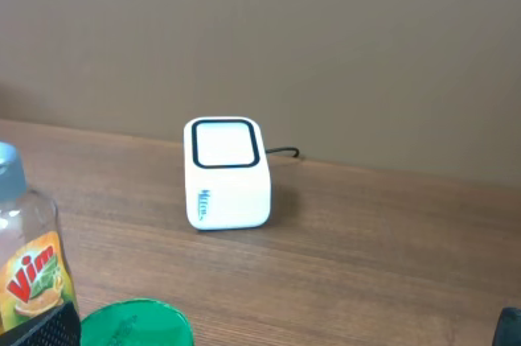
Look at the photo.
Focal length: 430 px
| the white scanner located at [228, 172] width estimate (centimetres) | 8.5 |
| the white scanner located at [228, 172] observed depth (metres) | 0.449 |
